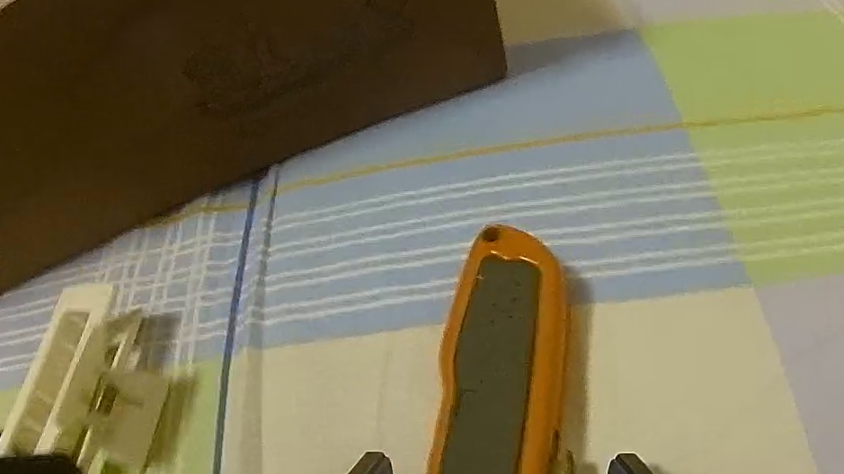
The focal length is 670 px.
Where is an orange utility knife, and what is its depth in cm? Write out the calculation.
Position in the image: (493, 466)
Opposite edges: (434, 435), (559, 452)
Apparent span = √((559 − 434)² + (452 − 435)²) = 126 px
True span ≈ 2.8 cm
Depth = focal length × true span / apparent span = 670 × 2.8 / 126 = 14.9 cm
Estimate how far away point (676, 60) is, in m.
0.264
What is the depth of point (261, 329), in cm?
22.2
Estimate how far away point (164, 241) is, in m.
0.259
